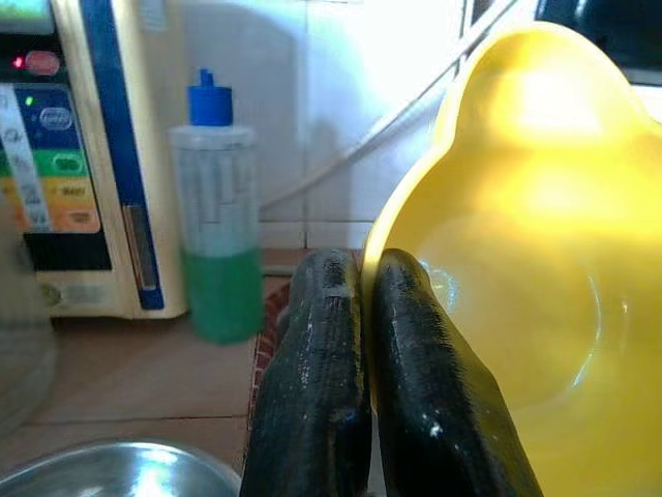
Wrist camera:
farther from viewpoint point (84,113) vs point (383,217):
Point (84,113).
est. distance point (304,311) to point (383,217):
0.033 m.
point (127,408) camera distance:
0.282 m.
point (304,311) distance from viewpoint:
0.072 m.
point (85,120) depth value:
0.272 m.
point (181,428) camera depth:
0.268 m.
Euclidean distance point (388,476) to point (181,428):
0.244 m.
